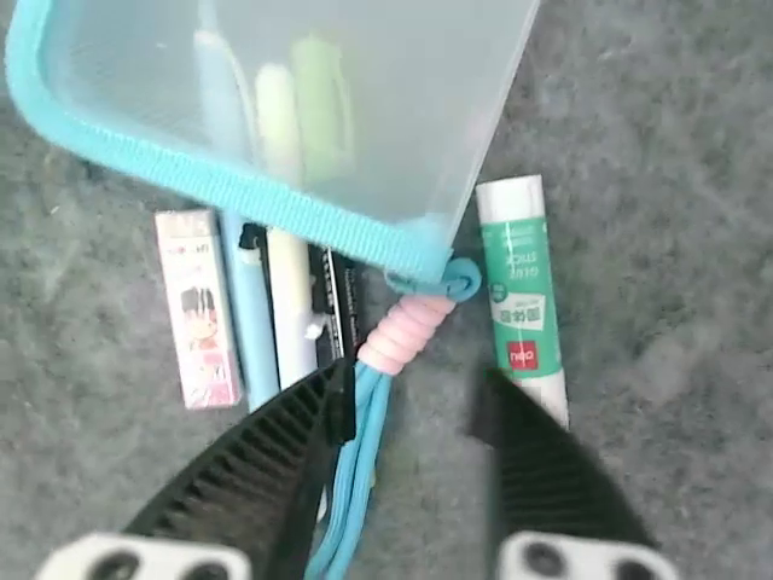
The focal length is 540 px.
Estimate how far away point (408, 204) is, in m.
0.178
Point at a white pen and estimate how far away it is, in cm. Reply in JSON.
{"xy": [291, 303], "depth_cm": 17.5}
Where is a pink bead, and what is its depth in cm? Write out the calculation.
Pixel: (405, 332)
Opposite edges: (374, 367), (433, 296)
Apparent size = √((433 - 374)² + (367 - 296)²) = 92 px
True size ≈ 3.0 cm
Depth = focal length × true size / apparent size = 540 × 3.0 / 92 = 17.6 cm
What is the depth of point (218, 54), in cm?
17.2
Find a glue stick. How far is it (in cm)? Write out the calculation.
Pixel: (522, 291)
Opposite edges: (490, 308), (554, 300)
Apparent size = √((554 - 490)² + (308 - 300)²) = 64 px
True size ≈ 2.0 cm
Depth = focal length × true size / apparent size = 540 × 2.0 / 64 = 16.9 cm
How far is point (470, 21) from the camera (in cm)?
17.1
